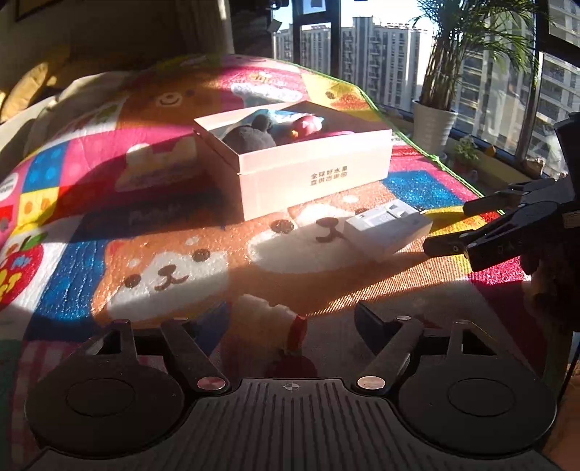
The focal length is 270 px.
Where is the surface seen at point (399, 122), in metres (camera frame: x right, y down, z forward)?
(0.896, -0.965, 1.962)

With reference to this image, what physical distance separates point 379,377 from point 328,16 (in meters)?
3.12

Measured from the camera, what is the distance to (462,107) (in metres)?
1.80

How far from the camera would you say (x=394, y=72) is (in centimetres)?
204.1

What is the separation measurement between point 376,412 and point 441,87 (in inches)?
74.87

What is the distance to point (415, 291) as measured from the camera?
0.617 feet

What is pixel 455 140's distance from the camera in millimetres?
1683

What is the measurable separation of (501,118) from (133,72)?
8.048 feet

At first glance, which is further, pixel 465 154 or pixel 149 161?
pixel 465 154

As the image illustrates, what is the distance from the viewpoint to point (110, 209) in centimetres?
28.4

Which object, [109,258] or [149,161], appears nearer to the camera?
[109,258]

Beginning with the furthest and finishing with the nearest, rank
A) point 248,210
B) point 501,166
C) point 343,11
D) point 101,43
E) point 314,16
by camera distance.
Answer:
point 314,16, point 343,11, point 501,166, point 101,43, point 248,210

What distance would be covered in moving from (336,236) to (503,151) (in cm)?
202.3

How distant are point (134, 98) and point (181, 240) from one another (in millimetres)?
380

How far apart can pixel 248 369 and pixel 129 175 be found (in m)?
0.35

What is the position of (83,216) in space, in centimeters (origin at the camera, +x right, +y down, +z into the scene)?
(-26.9, -3.1, 27.6)

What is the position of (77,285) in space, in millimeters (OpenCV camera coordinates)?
(-191, 41, 186)

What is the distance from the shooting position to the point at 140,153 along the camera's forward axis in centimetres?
37.5

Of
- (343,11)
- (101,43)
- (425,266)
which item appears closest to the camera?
(425,266)

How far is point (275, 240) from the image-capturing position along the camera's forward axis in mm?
238

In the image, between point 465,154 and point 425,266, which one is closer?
point 425,266

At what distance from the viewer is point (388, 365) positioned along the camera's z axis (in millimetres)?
69

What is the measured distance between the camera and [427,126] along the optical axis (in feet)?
4.91
